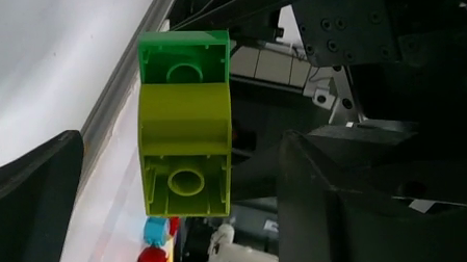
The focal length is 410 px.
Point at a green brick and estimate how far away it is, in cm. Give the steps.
Location: (173, 56)
Edge pixels: (139, 57), (229, 57)
Size in the image = 229 − 139 = 90 px
Real size ≈ 3.1 cm
Distance = focal length × real size ÷ size in the image = 410 × 3.1 ÷ 90 = 14.1 cm
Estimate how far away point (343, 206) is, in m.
0.080
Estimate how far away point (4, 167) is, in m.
0.107
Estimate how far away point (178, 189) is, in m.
0.151
